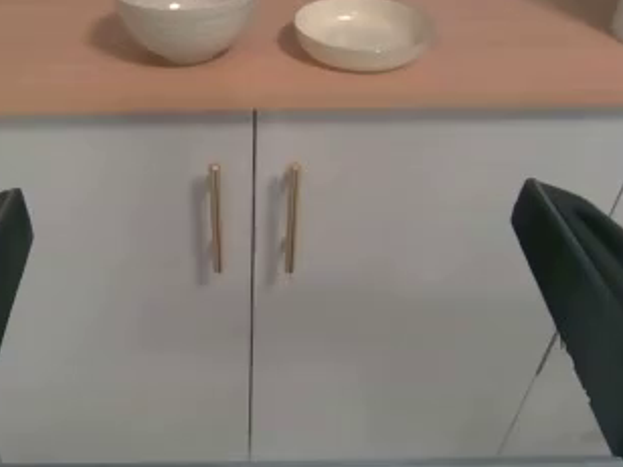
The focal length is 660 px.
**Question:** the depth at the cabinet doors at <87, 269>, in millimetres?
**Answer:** 711

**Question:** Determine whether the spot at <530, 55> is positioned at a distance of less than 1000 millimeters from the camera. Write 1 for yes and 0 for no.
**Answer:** 1

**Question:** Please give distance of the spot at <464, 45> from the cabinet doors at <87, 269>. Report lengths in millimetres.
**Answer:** 478

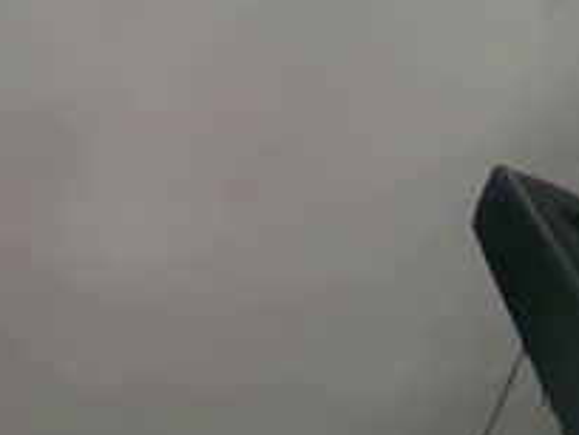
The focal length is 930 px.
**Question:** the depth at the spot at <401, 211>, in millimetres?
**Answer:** 584

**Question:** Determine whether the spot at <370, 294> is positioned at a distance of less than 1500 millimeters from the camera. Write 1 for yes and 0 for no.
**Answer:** 1

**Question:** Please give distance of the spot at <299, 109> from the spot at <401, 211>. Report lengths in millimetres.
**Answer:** 104

